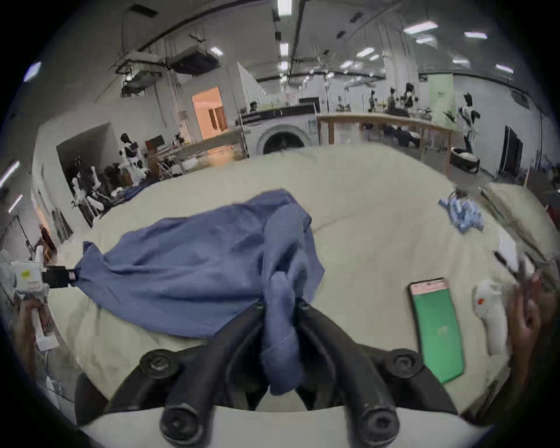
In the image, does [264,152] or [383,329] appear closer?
[383,329]

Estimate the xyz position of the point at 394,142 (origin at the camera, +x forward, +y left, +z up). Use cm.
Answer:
(309.2, -277.8, 198.4)

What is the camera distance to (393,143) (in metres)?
3.18

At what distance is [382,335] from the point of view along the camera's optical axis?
14.8 centimetres

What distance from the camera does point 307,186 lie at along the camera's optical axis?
1.536ft

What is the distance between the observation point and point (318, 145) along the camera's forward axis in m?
1.23

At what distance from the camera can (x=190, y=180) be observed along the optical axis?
80.6 cm

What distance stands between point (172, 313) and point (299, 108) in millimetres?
1358

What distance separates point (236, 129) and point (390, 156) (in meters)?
1.14

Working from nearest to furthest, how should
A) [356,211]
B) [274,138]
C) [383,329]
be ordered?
[383,329]
[356,211]
[274,138]

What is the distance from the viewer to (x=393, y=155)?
63.6 cm

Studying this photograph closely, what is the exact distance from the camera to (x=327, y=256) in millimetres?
262

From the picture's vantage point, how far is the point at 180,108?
4.36m

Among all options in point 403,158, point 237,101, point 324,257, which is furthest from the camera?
point 237,101

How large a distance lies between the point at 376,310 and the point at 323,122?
1374 mm

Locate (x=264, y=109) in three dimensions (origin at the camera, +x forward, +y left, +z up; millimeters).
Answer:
(1080, 115, 879)

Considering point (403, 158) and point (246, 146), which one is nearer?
point (403, 158)

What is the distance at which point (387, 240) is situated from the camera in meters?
0.26

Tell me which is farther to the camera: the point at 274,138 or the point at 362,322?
the point at 274,138

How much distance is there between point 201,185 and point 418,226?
0.78 metres

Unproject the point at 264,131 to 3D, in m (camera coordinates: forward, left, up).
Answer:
(1.162, 0.121, 0.725)

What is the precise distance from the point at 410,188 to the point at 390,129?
4697 millimetres

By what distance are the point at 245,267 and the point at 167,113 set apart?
6.73 metres
